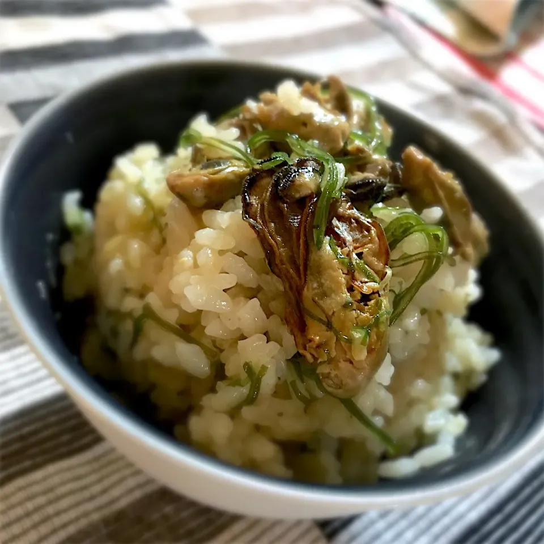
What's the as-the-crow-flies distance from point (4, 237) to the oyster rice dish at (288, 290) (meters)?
0.057 m
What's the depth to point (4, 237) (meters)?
0.183 m
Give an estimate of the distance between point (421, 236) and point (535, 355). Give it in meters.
0.044 m
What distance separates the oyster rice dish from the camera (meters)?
0.178 m
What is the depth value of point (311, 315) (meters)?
0.174 m
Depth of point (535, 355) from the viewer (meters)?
0.211 m
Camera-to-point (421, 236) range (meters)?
0.192 m
